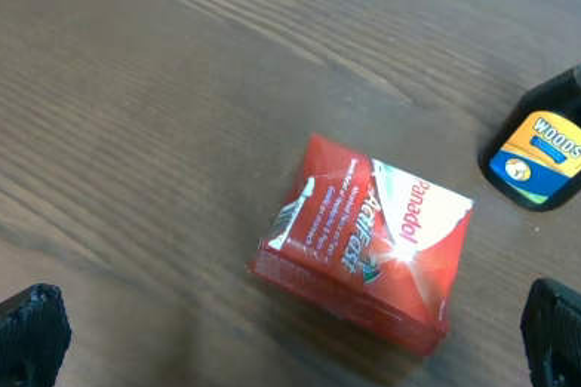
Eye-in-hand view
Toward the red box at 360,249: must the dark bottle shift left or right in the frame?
Left.
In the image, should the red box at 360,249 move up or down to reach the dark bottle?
Up.
